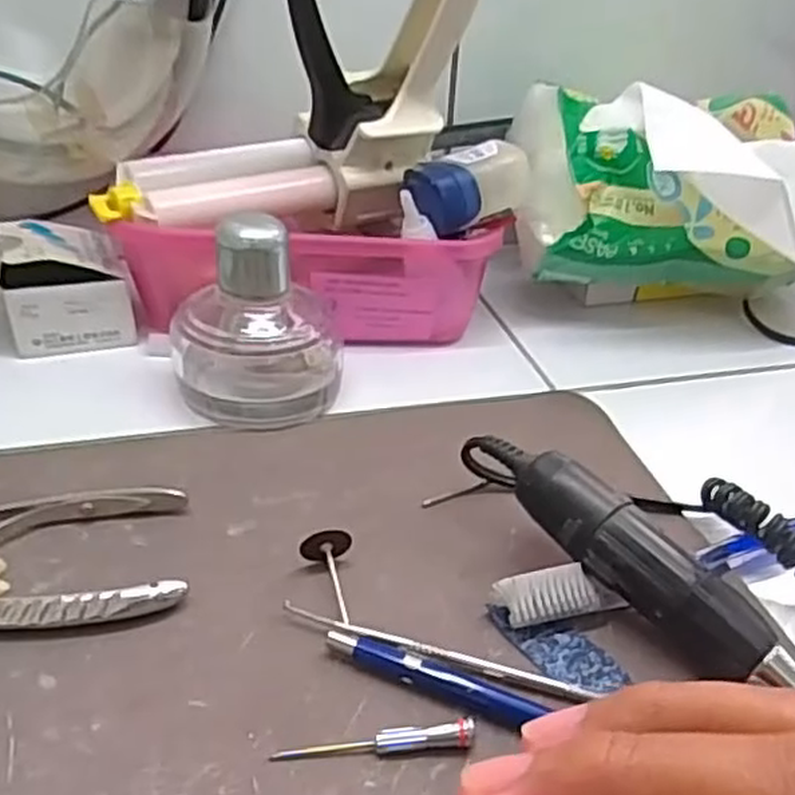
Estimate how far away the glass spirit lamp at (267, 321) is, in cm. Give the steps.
Edge pixels: (256, 213), (256, 429)
Physical size ≈ 9.7 cm
Apparent size = 429 − 213 = 216 px
Focal length ≈ 830 px
Depth = focal length × physical size / apparent size = 830 × 9.7 / 216 = 37.3 cm
